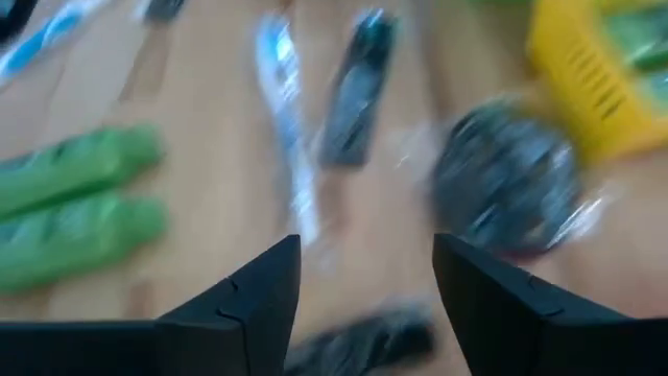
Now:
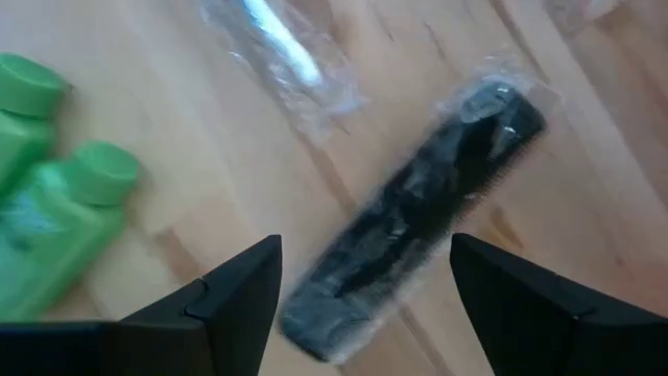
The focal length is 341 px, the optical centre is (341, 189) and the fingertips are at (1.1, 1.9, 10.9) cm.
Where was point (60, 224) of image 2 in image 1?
[87, 236]
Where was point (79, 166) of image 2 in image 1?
[130, 207]
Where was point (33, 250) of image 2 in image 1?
[50, 243]
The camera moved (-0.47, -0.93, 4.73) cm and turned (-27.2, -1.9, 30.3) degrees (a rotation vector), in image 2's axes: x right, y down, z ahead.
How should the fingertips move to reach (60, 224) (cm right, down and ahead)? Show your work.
In image 1: (87, 236)
Lens distortion: small
Without the rotation = (87, 236) rotated by (27.2, 1.9, -30.3) degrees = (127, 194)
Parallax in x = 127 − 60 = 67 px
Pixels from centre = 127 − 341 = -214 px
Depth = (focal length × move right − pixels from centre × move ahead) ÷ parallax = (341 × (-0.47) − (-214) × 4.73) ÷ 67 = (-160.27 − (-1012.22)) ÷ 67 = 851.95 ÷ 67 = 12.7 cm
Right of the camera = (x − centre x) × depth ÷ focal length = (60 − 341) × 12.7 ÷ 341 = -10.5 cm
Down from the camera = (y − centre y) × depth ÷ focal length = (224 − 189) × 12.7 ÷ 341 = 1.3 cm
Offset = (right, down, depth) − fingertips = (-10.5, 1.3, 12.7) − (1.1, 1.9, 10.9) = (-11.6, -0.6, 1.8) cm
Between the fingers? no
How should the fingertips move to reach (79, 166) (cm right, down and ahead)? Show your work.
In image 1: (130, 207)
Lens distortion: small
Without the rotation = (130, 207) rotated by (27.2, 1.9, -30.3) degrees = (138, 152)
Parallax in x = 138 − 79 = 59 px
Pixels from centre = 138 − 341 = -203 px
Depth = (focal length × move right − pixels from centre × move ahead) ÷ parallax = (341 × (-0.47) − (-203) × 4.73) ÷ 59 = (-160.27 − (-960.19)) ÷ 59 = 799.92 ÷ 59 = 13.6 cm
Right of the camera ≈ -10.6 cm
Down from the camera ≈ -0.9 cm
Offset = (right, down, depth) − fingertips = (-10.6, -0.9, 13.6) − (1.1, 1.9, 10.9) = (-11.7, -2.8, 2.7) cm
Between the fingers? no
